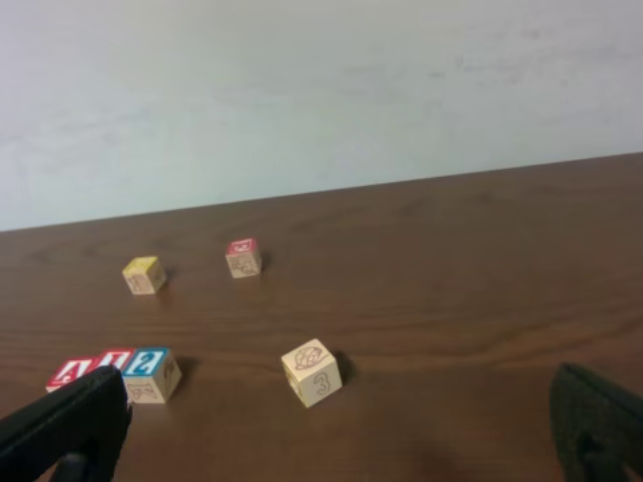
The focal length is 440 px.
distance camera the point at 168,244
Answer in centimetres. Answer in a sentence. In this image, the depth of the point at 168,244 is roughly 58.0 centimetres.
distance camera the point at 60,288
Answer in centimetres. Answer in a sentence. In this image, the depth of the point at 60,288 is roughly 53.2 centimetres.
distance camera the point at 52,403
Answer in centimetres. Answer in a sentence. In this image, the depth of the point at 52,403 is roughly 7.8 centimetres.
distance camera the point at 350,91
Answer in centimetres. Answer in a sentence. In this image, the depth of the point at 350,91 is roughly 57.8 centimetres.
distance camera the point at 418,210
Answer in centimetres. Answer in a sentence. In this image, the depth of the point at 418,210 is roughly 53.1 centimetres.
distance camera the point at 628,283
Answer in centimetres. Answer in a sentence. In this image, the depth of the point at 628,283 is roughly 35.2 centimetres.
